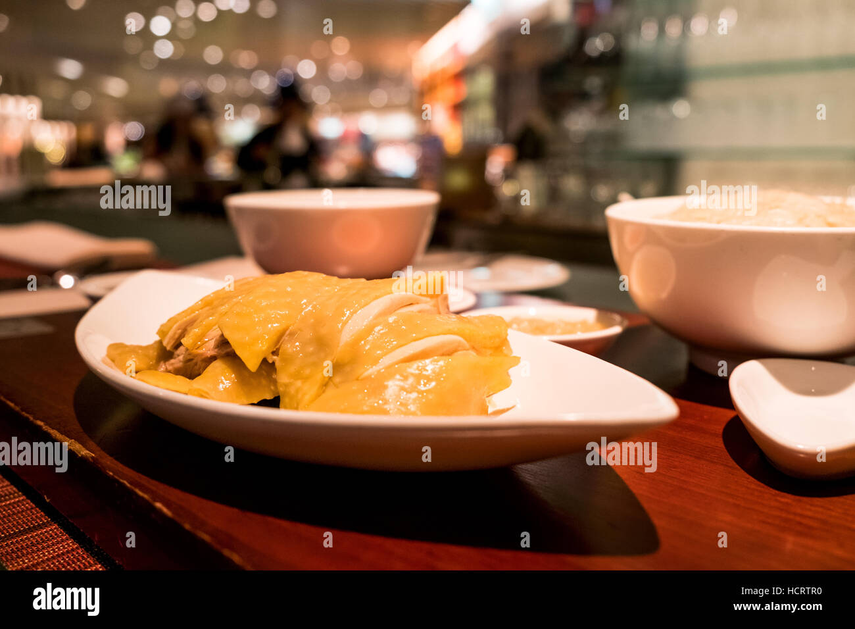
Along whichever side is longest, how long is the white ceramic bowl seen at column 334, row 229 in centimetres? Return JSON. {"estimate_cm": 12.1}
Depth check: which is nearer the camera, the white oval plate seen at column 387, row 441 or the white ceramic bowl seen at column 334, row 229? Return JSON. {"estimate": "white oval plate"}
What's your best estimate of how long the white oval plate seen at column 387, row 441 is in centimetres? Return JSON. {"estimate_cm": 20.1}
